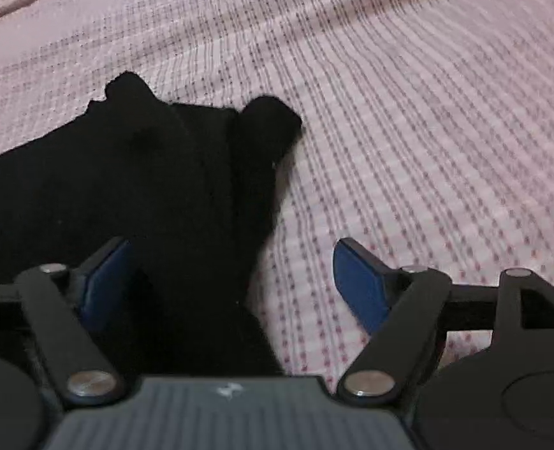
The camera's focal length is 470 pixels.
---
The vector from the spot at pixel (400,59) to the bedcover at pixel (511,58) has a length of 6.5cm.
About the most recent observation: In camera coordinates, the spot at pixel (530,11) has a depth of 24.1cm.
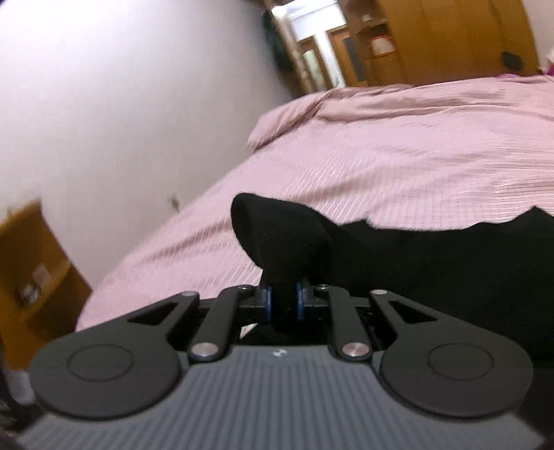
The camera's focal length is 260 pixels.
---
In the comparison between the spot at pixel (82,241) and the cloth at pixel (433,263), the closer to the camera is the cloth at pixel (433,263).
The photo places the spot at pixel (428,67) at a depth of 191.3cm.
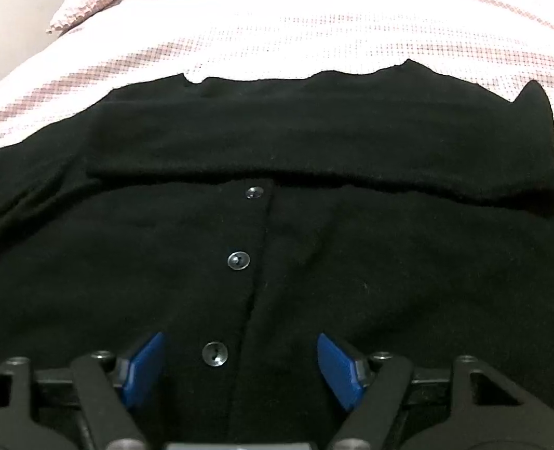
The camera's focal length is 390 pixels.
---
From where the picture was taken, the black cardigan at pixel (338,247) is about 20.8cm away.
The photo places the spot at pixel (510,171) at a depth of 22.4cm.
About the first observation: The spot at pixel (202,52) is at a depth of 33.1cm.
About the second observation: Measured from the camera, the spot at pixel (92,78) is 117.4cm away.
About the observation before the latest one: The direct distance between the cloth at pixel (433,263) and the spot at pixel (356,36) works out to 307.3cm.
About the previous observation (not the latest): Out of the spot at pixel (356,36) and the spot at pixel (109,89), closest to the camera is the spot at pixel (109,89).
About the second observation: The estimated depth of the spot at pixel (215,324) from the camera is 6.9cm.
